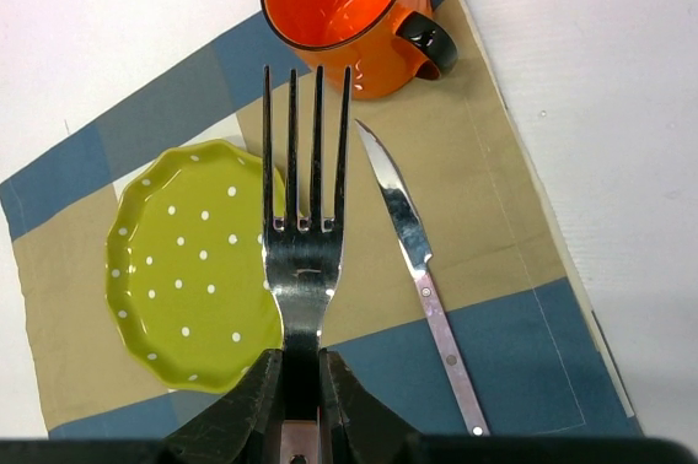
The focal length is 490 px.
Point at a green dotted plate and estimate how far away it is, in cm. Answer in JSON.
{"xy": [188, 276], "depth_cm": 39.3}
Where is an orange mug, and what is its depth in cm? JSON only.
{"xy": [348, 43], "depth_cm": 25.6}
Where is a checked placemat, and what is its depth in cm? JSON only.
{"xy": [501, 210], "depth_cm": 29.6}
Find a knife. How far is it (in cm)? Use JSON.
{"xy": [420, 289], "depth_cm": 31.6}
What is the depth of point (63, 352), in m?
0.46
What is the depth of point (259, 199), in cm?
36.4
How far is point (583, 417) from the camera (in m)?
0.28
